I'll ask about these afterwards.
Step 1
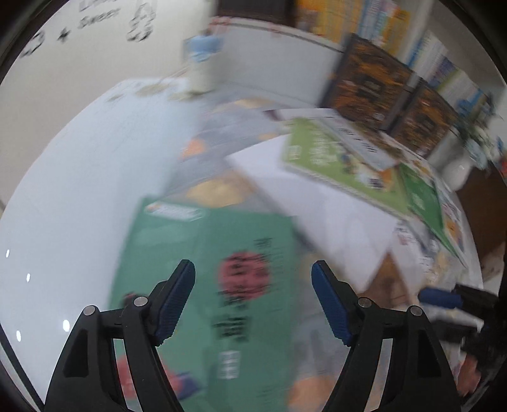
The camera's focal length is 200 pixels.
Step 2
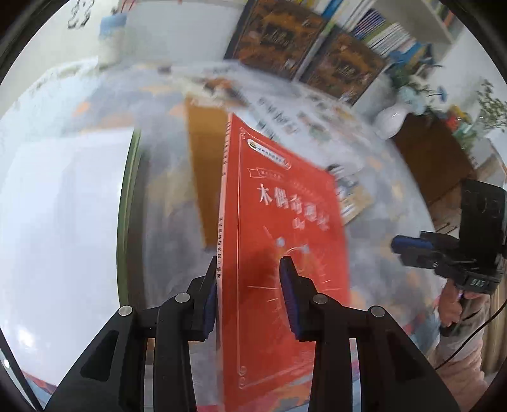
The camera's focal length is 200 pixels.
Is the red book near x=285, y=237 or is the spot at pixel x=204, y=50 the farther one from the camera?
The spot at pixel x=204, y=50.
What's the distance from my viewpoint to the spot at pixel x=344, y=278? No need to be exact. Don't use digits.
Seven inches.
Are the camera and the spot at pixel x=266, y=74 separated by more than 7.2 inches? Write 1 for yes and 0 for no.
1
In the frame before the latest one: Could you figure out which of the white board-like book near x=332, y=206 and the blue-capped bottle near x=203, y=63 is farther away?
The blue-capped bottle.
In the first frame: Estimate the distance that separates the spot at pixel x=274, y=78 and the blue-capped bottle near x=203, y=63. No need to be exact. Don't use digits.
Eight inches.
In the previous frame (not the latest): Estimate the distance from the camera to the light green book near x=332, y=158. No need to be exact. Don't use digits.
Ten inches.
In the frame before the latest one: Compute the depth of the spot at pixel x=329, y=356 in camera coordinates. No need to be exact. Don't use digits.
Five inches.
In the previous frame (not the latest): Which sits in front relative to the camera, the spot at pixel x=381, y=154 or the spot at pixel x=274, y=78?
The spot at pixel x=381, y=154.
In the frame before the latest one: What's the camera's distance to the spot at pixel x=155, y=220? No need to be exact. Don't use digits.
Seven inches.
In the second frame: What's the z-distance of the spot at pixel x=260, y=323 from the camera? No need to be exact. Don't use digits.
Four inches.
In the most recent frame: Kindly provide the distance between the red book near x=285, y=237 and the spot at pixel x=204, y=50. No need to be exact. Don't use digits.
Twenty inches.
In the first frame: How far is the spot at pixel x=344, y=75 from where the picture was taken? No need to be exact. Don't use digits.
Thirteen inches.
